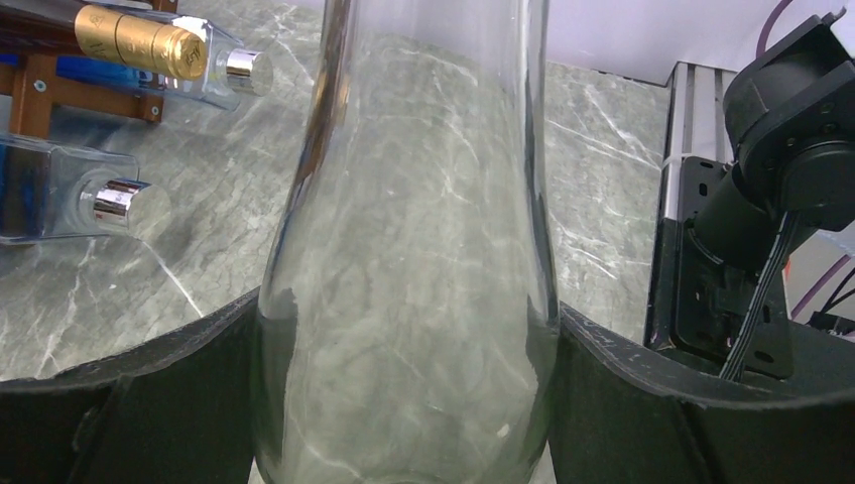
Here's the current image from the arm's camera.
### For alignment with the gripper, which side of the frame should the rack at pixel [35, 87] be shifted toward?
right

### which way do i move the gripper sideways to get away from the gold-capped bottle at pixel [135, 40]?
right

